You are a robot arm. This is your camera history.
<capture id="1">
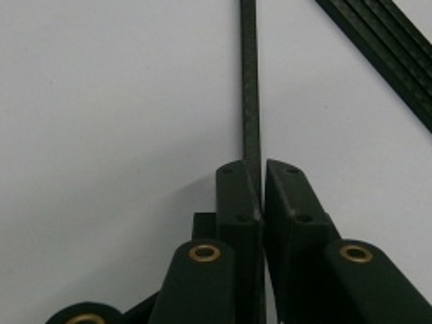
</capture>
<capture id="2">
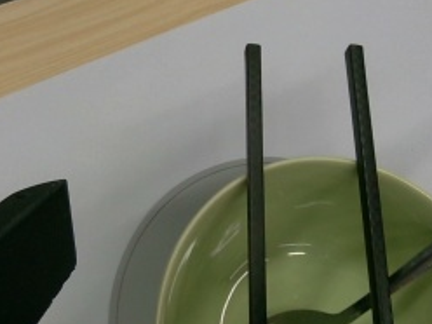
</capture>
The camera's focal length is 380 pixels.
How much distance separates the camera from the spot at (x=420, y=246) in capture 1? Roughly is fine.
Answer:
About 0.12 m.
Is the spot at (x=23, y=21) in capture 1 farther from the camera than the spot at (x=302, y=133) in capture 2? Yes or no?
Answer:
No.
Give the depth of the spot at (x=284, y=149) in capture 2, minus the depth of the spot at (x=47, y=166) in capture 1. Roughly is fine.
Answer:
0.11 m.
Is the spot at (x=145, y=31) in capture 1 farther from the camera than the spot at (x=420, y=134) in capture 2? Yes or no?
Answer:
No.
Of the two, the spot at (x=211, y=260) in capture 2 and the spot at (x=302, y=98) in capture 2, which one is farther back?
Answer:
The spot at (x=302, y=98) in capture 2.
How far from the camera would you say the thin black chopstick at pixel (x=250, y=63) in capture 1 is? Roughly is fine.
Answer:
About 0.13 m.
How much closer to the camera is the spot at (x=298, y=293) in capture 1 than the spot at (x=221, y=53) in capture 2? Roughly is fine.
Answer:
0.17 m.
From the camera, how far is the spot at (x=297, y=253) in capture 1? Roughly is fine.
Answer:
About 0.07 m.
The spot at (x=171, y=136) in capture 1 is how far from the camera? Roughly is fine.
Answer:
About 0.12 m.
